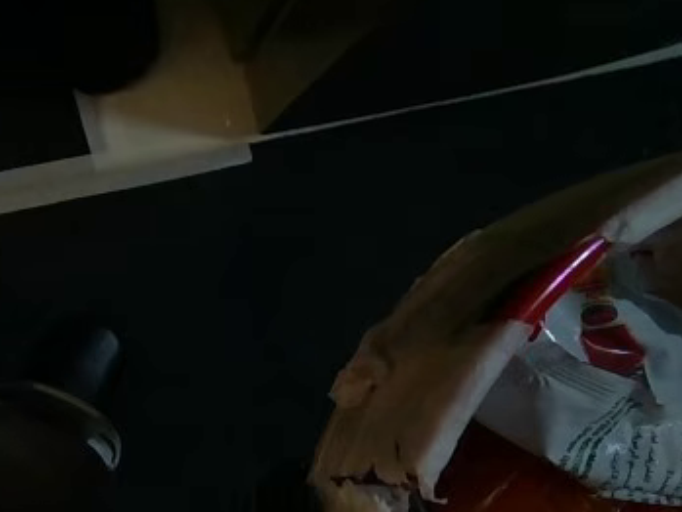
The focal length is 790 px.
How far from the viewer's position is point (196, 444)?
68.1 centimetres

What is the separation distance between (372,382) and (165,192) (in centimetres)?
60.9

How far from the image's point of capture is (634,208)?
8.4cm

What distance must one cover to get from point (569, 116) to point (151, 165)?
1.327 feet

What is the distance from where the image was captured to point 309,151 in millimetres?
720

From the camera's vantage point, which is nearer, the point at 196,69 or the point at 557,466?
the point at 557,466

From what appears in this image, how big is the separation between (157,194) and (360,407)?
611 mm

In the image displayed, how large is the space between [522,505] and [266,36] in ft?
1.657

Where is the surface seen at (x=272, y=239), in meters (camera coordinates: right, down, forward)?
(-0.062, -0.014, 0.707)

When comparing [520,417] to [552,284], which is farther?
[520,417]

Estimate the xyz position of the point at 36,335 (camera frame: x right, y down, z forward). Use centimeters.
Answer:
(-25.6, 6.6, 64.3)

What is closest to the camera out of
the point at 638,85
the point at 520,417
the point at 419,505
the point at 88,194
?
the point at 419,505

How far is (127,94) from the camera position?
67.4 cm

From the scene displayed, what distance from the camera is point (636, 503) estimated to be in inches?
5.54

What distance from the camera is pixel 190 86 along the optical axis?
0.690m

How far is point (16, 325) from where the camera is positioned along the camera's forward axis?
2.093 ft

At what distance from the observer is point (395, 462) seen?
3.10 inches

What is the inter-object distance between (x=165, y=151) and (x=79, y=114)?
78 mm

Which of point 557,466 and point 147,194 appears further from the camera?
point 147,194

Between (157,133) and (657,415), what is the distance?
1.988ft

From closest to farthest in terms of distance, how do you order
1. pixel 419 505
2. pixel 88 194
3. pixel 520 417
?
1. pixel 419 505
2. pixel 520 417
3. pixel 88 194

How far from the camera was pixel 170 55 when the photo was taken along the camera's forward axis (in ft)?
2.248

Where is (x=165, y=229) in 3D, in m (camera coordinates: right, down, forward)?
(-0.152, -0.023, 0.678)
